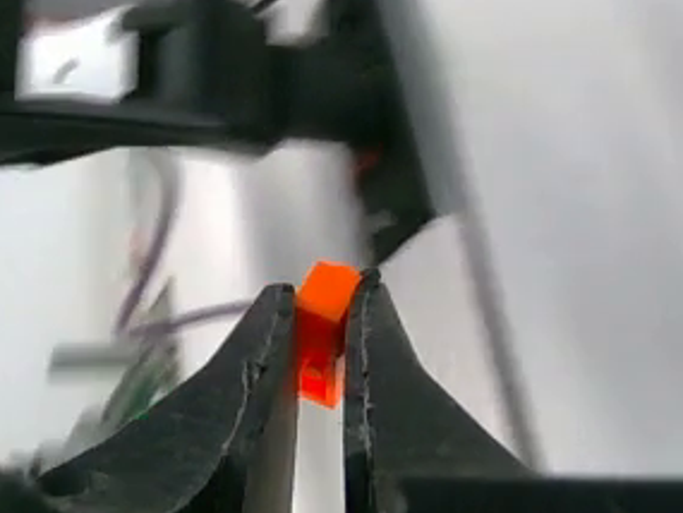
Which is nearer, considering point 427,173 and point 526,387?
point 526,387

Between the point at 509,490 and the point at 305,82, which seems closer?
the point at 509,490

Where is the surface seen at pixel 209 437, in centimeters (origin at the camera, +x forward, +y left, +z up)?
(8.6, 1.2, -1.6)

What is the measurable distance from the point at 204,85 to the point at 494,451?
418 mm

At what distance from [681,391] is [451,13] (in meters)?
0.248

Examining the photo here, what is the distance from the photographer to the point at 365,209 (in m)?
0.573

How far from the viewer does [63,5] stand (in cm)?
87.8

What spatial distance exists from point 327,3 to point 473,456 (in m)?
0.569

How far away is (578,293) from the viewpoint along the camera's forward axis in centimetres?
41.1

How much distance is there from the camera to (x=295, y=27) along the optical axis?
2.312ft

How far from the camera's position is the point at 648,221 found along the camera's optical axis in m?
0.373

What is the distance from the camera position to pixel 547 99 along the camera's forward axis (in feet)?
1.413

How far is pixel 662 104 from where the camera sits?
1.200 ft

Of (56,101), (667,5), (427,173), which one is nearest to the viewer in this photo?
(56,101)

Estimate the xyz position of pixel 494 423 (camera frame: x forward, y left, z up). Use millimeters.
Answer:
(458, -74, -79)

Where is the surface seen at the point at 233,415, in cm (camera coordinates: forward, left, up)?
(9.2, 1.0, -1.5)

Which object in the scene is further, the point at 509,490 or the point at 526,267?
the point at 526,267

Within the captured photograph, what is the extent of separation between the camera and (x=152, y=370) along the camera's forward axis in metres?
1.001

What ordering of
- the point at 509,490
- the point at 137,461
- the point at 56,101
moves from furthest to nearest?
the point at 56,101 → the point at 137,461 → the point at 509,490

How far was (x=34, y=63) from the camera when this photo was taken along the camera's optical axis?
50.0cm

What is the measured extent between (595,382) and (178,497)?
1.164ft

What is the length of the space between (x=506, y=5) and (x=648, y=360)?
19.2 cm

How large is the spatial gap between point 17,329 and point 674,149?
2.139m
